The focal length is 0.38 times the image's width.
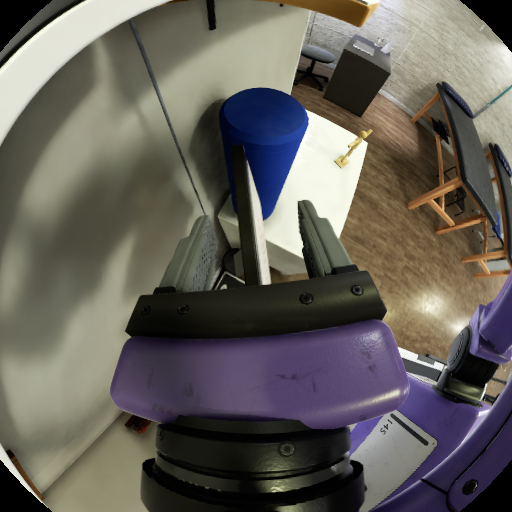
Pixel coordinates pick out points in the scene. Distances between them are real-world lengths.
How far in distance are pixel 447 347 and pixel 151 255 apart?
9.901ft

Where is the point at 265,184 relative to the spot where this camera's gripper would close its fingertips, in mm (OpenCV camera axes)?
(20, -121, 235)

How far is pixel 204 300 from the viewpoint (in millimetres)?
68

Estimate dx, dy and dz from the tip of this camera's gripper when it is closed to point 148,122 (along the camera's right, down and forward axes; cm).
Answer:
(-13.9, -14.8, 3.7)

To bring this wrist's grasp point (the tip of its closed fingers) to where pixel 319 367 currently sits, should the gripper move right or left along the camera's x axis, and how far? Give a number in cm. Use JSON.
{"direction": "right", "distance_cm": 1.7}

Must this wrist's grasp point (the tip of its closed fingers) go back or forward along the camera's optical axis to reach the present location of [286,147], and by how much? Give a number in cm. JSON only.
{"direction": "forward", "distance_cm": 11.9}

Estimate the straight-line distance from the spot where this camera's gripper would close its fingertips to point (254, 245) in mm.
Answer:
30

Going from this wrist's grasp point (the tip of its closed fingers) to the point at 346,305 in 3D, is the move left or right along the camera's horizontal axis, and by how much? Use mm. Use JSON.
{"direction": "right", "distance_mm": 29}

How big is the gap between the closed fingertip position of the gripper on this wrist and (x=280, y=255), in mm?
664

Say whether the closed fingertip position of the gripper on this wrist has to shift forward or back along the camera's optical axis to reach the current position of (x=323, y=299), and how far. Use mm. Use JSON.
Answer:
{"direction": "back", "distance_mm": 92}

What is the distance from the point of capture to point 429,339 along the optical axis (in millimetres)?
1418

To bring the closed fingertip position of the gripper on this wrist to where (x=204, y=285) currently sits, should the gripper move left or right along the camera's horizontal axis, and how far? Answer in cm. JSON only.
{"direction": "left", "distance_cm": 3.2}

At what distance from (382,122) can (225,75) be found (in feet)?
8.393

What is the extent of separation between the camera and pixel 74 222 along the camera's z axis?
15.5 centimetres

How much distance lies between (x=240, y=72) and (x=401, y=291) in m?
1.945

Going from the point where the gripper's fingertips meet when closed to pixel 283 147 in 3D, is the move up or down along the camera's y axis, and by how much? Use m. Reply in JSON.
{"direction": "up", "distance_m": 0.140}

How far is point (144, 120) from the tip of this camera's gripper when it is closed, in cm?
20.4

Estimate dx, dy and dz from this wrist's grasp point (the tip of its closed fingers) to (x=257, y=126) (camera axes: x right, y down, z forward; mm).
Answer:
(3, -166, 98)

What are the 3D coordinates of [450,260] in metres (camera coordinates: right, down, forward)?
(2.332, 0.054, 1.540)

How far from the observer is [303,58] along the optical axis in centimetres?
180.5
